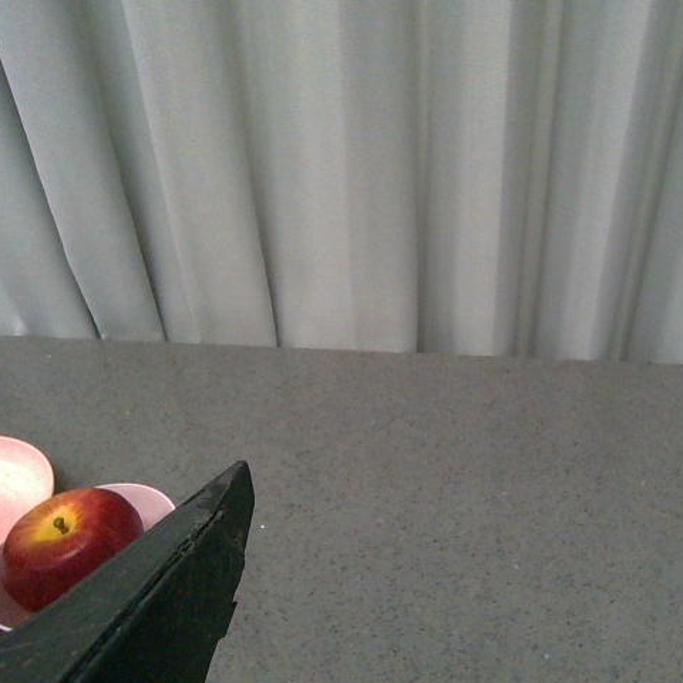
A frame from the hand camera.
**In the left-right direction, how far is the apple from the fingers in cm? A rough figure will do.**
23 centimeters to the left.

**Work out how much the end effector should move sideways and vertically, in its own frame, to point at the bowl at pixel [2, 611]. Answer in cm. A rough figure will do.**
27 centimeters to the left, 25 centimeters down.

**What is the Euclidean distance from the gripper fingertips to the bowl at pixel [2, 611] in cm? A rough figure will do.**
About 40 centimeters.

